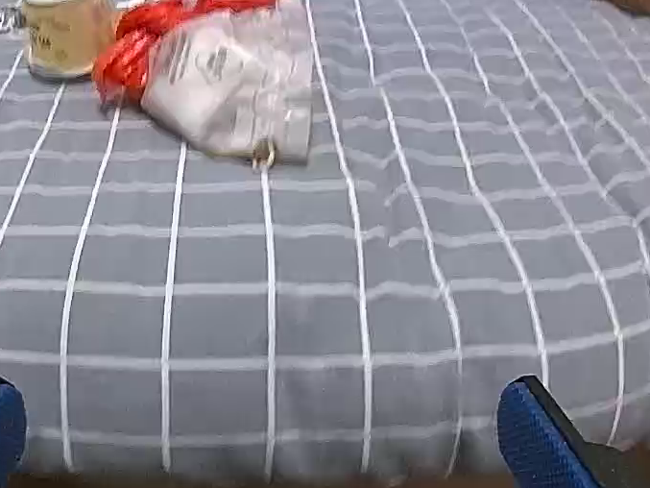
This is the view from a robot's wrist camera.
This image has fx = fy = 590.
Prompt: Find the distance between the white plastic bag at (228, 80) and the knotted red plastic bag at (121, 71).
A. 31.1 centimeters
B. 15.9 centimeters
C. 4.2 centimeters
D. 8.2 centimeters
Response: D

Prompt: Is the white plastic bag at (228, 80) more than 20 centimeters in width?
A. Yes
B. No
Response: B

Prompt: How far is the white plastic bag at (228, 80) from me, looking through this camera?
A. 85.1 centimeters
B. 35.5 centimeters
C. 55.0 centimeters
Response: B

